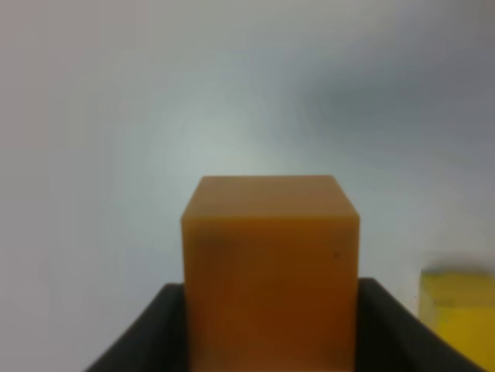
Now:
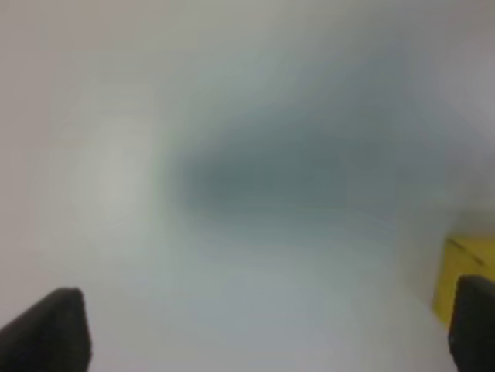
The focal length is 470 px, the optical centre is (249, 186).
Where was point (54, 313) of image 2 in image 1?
on the gripper
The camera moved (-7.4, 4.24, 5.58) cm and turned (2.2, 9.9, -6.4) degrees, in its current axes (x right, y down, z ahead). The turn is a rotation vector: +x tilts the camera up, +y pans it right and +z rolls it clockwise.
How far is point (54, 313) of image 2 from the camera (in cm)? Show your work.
Same point in image 1: it moves with the camera, so can't triangulate
Depth by eye ≈ 10.2 cm
